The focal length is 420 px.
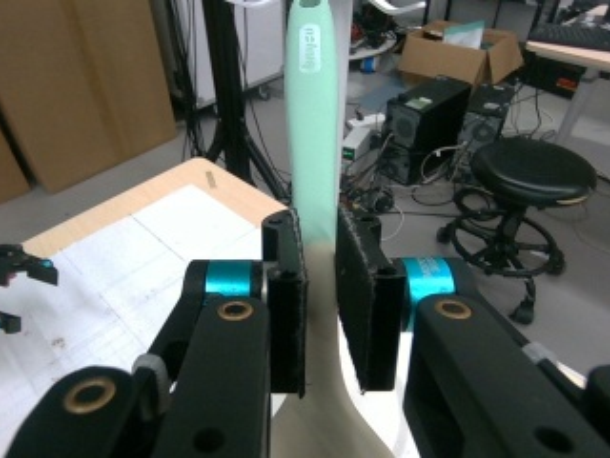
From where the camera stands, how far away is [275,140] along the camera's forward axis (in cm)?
225.1

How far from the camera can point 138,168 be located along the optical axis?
2.00m

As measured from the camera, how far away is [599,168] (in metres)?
1.90

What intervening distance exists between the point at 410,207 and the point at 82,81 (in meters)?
1.49

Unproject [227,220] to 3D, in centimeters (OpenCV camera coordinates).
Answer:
(-13.3, -1.5, 70.4)

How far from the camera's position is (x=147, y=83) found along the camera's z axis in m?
1.96

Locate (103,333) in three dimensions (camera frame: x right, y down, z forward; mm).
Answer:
(-267, 138, 531)

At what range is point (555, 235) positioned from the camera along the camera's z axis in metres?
1.59

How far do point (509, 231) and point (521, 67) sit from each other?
1.74m

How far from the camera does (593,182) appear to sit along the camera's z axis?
1089 millimetres

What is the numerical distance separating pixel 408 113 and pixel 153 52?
1224 millimetres

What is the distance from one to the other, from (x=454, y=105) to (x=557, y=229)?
23.79 inches

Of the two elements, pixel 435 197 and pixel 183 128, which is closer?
pixel 435 197

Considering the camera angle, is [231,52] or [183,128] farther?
[183,128]

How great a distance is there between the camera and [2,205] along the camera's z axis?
176.2 centimetres

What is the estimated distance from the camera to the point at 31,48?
1.52m

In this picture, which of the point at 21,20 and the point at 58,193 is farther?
the point at 58,193

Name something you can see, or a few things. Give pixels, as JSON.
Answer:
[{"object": "utensil", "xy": [313, 144]}]
